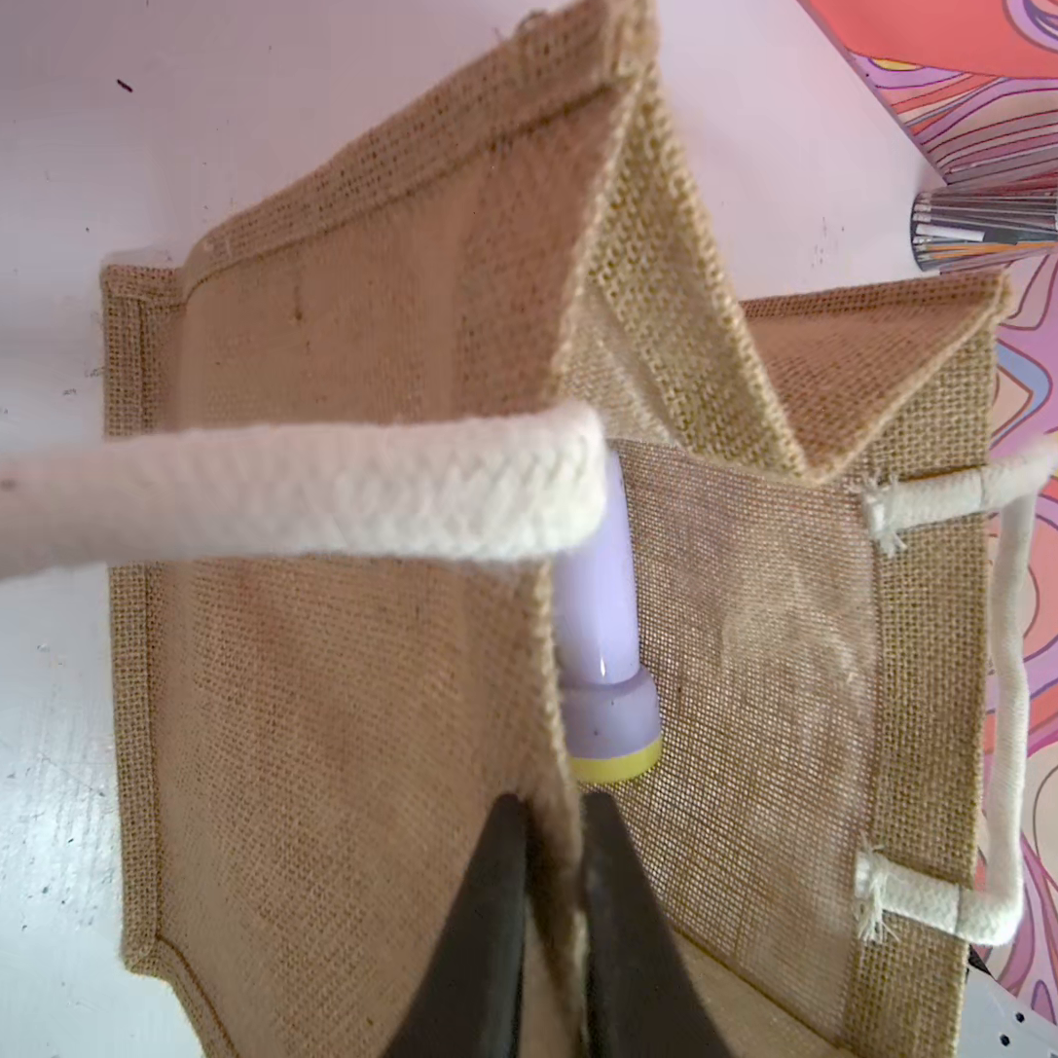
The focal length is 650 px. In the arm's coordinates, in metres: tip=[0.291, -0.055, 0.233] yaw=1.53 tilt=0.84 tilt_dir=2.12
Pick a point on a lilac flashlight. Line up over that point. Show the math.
Lilac flashlight: at (617, 699)
Going straight down, the gripper lands at: (459, 773)
Gap right in the picture ≈ 0.133 m
Gap up in the picture ≈ -0.046 m (measured in the arm's xy plane; from this camera angle, the point appears above the landing spot)
Picture right, in the arm's axes = (cos(yaw), sin(yaw)) = (cos(1.53), sin(1.53)) = (0.041, 0.999)
Picture up, in the arm's axes = (-sin(yaw), cos(yaw)) = (-0.999, 0.041)
Move = gap right × picture right + gap up × picture up = 0.133 × (0.041, 0.999) + (-0.046) × (-0.999, 0.041) = (0.051, 0.131) m
Goal = tip + move = (0.291, -0.055) + (0.051, 0.131) = (0.342, 0.076) m
Length of the move = √(0.051² + 0.131²) = 0.141 m
Lined up before the move (within 0.02 m)? 0.141 ≥ 0.02, so no
